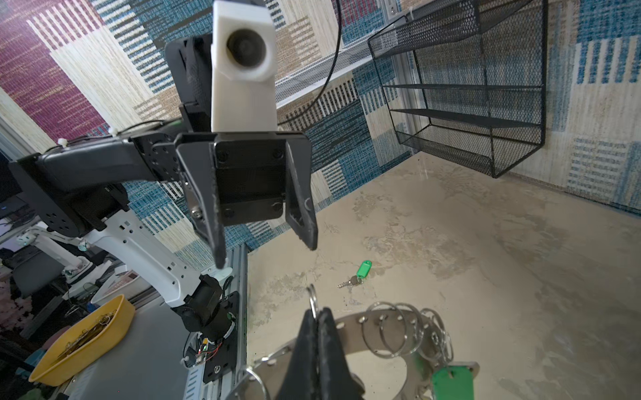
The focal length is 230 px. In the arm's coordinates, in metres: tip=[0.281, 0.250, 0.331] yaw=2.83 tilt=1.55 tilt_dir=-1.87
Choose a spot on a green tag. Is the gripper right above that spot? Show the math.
Green tag: pixel (366, 264)
Going straight down, the gripper lands: below the image
Gap right in the image: about -0.001 m
Gap up in the image: about 0.323 m
Image right, in the arm's axes = (cos(yaw), sin(yaw)) = (cos(2.83), sin(2.83)) = (-0.952, 0.307)
Image up, in the arm's axes = (-sin(yaw), cos(yaw)) = (-0.307, -0.952)
Move = gap right * image right + gap up * image up = -0.001 * (-0.952, 0.307) + 0.323 * (-0.307, -0.952) = (-0.098, -0.308) m
Target = tip + move = (0.281, 0.250) + (-0.098, -0.308) = (0.183, -0.058) m
Length of the move = sqrt((-0.098)^2 + (-0.308)^2) = 0.323 m
Lined up (within 0.02 m)? 0.323 >= 0.02, so no
